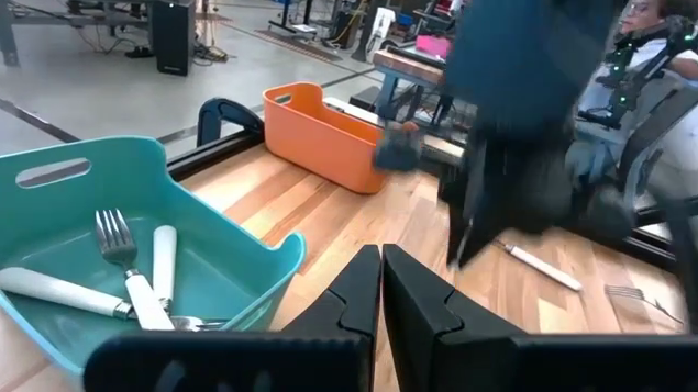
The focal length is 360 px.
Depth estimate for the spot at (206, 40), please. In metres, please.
around 3.818 m

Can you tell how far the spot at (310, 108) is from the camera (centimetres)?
around 58.4 cm

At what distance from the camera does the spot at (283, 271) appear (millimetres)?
around 250 mm

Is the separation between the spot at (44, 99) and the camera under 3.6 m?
yes

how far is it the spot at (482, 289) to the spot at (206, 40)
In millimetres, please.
around 4217 mm

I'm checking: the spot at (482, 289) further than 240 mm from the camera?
yes

